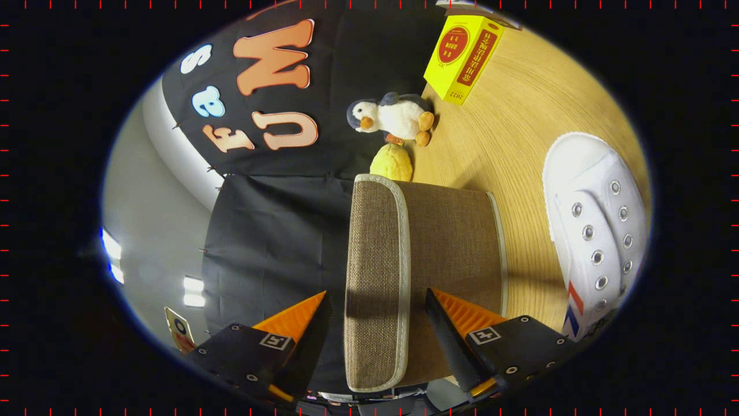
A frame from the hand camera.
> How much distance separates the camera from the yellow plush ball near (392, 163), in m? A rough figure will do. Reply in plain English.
0.49 metres from the camera.
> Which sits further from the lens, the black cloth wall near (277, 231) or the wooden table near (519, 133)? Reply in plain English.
The black cloth wall is the farther one.
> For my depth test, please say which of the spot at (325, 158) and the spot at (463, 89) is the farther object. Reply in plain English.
The more distant is the spot at (325, 158).
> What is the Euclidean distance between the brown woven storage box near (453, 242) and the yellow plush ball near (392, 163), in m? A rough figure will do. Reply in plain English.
Roughly 0.37 metres in a straight line.
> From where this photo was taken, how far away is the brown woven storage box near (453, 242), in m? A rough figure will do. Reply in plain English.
Close to 0.18 metres.
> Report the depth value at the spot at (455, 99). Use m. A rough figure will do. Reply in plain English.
0.26 metres or so.
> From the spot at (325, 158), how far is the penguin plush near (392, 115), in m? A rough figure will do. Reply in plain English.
Straight line: 0.68 metres.
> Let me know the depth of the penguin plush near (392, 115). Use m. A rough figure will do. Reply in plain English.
The camera is 0.39 metres from the penguin plush near (392, 115).
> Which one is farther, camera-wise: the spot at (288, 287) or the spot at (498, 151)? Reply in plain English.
The more distant is the spot at (288, 287).
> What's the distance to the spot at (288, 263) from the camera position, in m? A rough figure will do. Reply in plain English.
Roughly 0.98 metres.
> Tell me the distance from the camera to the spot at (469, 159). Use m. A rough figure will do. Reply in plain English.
0.26 metres from the camera.
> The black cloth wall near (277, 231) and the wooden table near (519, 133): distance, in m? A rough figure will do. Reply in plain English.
Roughly 1.20 metres.
